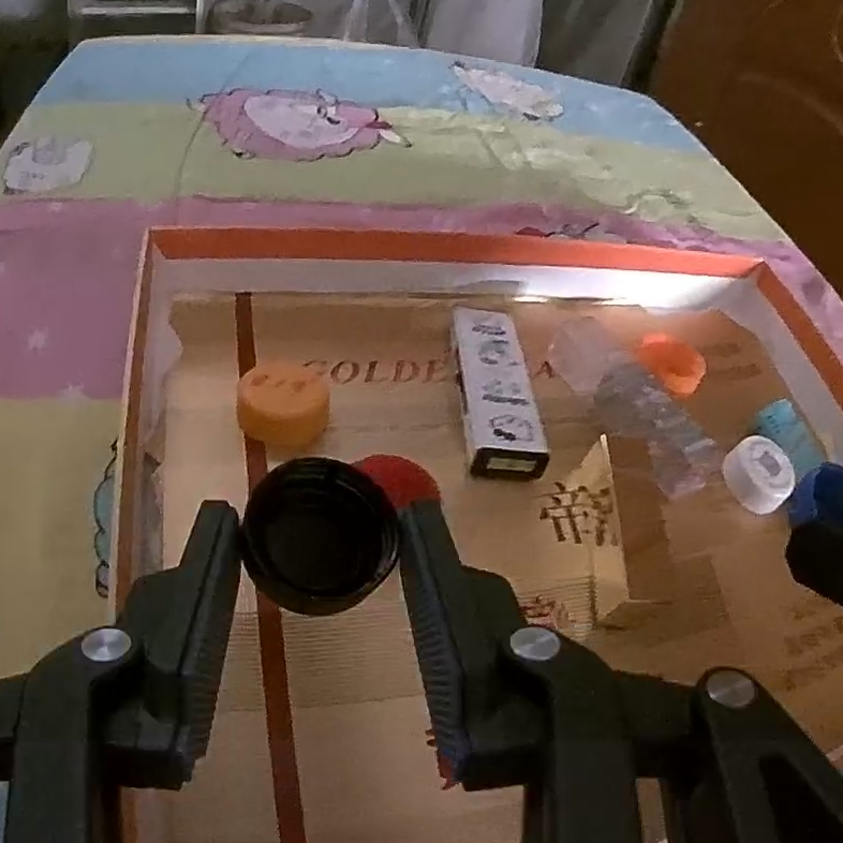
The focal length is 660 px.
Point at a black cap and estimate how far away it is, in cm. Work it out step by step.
Pixel: (319, 549)
Opposite edges: (321, 457), (321, 616)
Apparent size = 616 - 457 = 159 px
Actual size ≈ 3.1 cm
Distance = focal length × actual size / apparent size = 660 × 3.1 / 159 = 12.9 cm
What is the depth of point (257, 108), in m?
0.399
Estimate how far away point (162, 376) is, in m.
0.221
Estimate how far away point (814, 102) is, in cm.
61.4
